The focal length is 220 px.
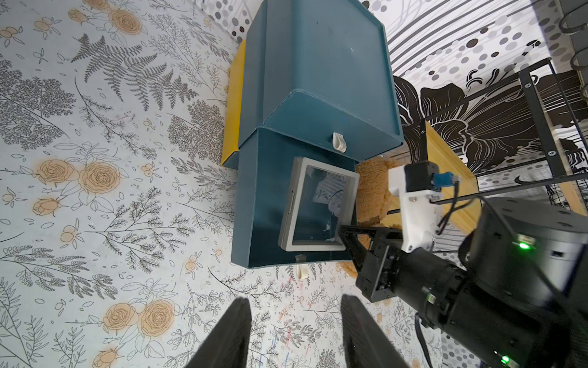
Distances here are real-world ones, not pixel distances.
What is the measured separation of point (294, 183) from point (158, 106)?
24.9 centimetres

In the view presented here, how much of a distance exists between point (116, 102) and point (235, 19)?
279 millimetres

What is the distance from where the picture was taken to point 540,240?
153mm

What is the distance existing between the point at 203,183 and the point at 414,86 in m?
0.499

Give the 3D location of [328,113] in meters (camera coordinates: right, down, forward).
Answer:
(0.040, -0.075, 0.248)

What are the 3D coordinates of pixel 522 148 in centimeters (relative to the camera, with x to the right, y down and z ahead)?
(59.2, -8.8, 56.9)

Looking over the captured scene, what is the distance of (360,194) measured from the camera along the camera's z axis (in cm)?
43.1

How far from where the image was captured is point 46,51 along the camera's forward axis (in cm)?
27.2

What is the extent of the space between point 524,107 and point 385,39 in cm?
39.0

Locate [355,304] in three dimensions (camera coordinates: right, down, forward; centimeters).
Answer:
(2.3, 4.2, 8.1)

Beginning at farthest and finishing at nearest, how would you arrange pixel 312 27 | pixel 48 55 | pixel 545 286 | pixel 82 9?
pixel 82 9 > pixel 48 55 > pixel 312 27 > pixel 545 286

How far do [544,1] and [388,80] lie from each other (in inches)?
11.03

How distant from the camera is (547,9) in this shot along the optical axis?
1.145 feet

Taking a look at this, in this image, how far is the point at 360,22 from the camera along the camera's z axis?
324mm

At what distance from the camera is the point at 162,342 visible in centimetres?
27.7

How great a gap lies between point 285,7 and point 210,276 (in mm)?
353

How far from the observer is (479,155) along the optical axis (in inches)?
24.42

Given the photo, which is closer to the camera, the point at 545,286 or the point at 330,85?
the point at 545,286

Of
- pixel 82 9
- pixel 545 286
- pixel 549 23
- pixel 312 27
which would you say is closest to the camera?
pixel 545 286

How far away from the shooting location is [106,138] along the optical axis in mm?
289

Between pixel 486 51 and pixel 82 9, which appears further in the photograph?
pixel 486 51

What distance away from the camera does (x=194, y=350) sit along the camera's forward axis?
0.295m

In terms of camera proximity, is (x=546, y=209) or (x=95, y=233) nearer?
(x=546, y=209)
